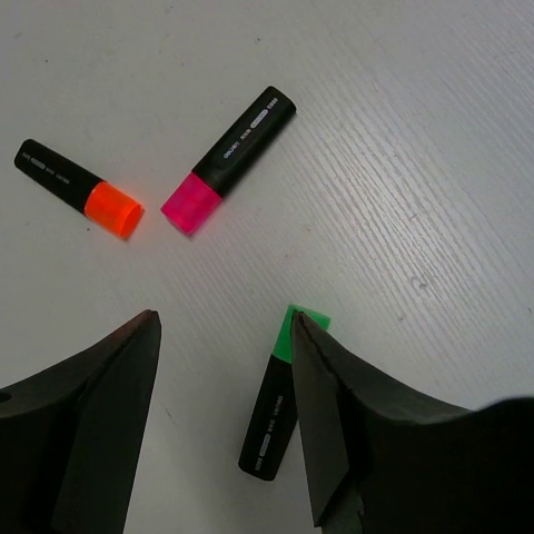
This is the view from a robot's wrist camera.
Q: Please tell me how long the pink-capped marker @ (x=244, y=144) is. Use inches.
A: 4.1 inches.
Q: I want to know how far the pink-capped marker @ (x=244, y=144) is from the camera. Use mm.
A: 269 millimeters.
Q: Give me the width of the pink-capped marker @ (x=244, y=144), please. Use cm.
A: 2.5 centimeters.
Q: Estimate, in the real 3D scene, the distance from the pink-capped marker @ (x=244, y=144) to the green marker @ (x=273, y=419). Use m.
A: 0.168 meters.
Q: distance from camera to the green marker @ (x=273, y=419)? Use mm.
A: 257 millimeters.
